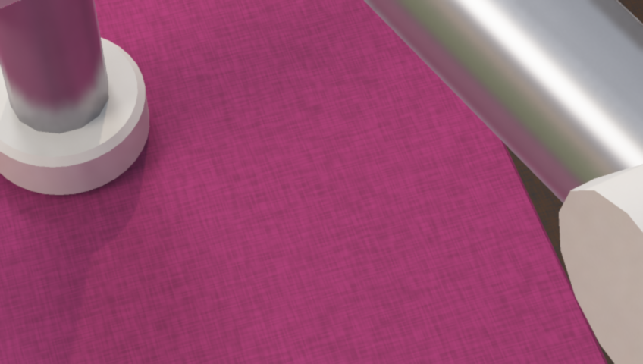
measured distance point 414,145 to point 86,14 (cm) = 21
estimated depth of point 63,186 (cm) = 103
measured distance point 111,149 to point 320,347 (cm) = 16
true distance point 63,186 to point 230,28 (cm) = 15
point 86,14 camera depth (cm) = 96
